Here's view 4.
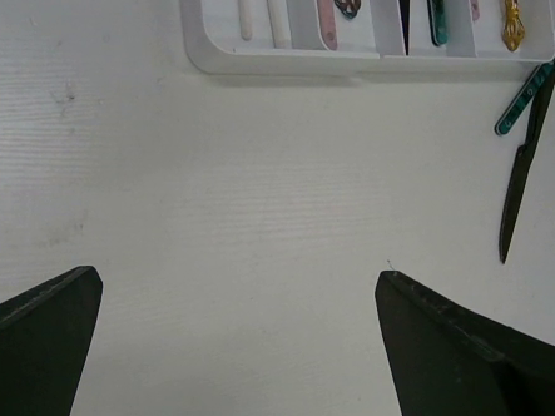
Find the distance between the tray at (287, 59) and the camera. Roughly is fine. approximately 13 inches
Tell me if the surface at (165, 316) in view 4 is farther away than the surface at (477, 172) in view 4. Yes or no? no
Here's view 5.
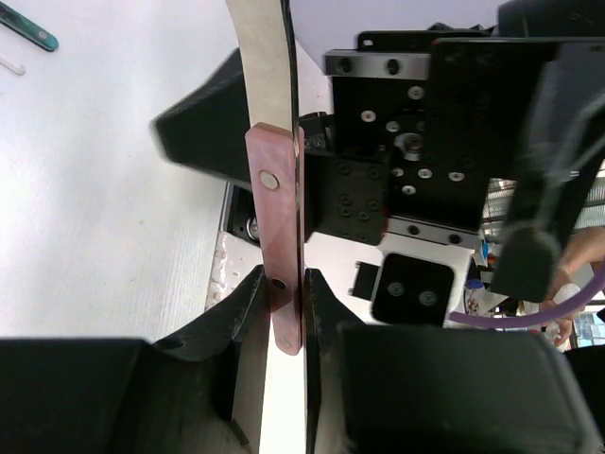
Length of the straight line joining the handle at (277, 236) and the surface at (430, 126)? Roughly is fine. approximately 3 inches
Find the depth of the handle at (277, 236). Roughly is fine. approximately 5 inches
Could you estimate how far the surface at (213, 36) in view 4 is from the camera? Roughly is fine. approximately 14 inches
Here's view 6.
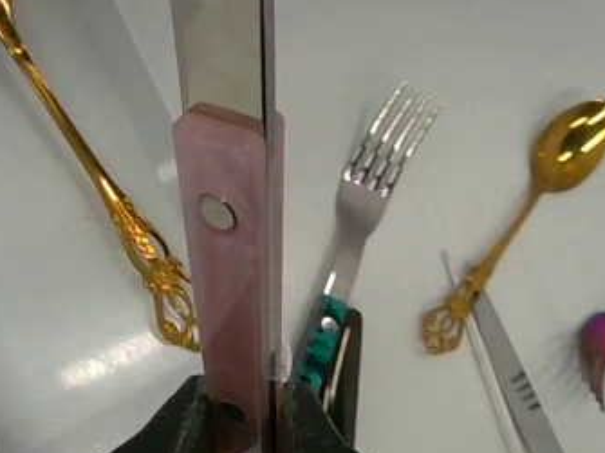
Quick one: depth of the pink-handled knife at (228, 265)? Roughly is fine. approximately 4 inches
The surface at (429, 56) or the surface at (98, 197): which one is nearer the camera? the surface at (98, 197)
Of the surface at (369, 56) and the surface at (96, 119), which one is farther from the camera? the surface at (369, 56)
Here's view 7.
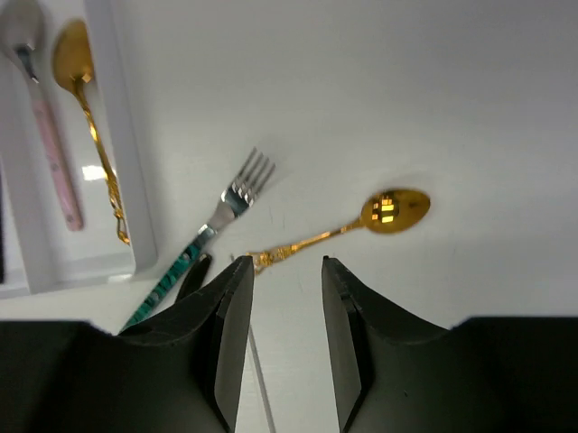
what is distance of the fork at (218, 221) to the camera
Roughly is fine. approximately 12 inches
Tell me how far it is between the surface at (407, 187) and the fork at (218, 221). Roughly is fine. approximately 6 inches
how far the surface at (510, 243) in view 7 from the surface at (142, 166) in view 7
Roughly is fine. approximately 12 inches
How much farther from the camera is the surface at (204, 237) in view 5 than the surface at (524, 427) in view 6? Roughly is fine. 3 inches
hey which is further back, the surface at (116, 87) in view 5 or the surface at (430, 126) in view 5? the surface at (116, 87) in view 5
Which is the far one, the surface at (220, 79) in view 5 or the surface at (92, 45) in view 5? the surface at (92, 45) in view 5
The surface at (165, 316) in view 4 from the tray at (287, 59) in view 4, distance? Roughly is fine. approximately 8 inches
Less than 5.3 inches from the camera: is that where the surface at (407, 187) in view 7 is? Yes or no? no
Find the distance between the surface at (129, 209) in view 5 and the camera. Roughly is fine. approximately 13 inches
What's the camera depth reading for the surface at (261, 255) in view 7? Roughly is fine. approximately 12 inches
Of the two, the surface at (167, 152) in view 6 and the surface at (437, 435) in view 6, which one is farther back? the surface at (437, 435) in view 6
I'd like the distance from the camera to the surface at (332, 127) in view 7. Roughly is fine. approximately 11 inches
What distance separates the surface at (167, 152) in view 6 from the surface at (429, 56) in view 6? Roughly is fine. approximately 6 inches
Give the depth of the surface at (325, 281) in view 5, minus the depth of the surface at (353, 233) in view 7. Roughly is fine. -7 inches
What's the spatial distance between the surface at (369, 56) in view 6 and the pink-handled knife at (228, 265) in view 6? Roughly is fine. approximately 10 inches
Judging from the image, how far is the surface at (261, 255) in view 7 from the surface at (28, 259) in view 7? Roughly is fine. approximately 8 inches
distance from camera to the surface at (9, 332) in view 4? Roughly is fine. approximately 4 inches
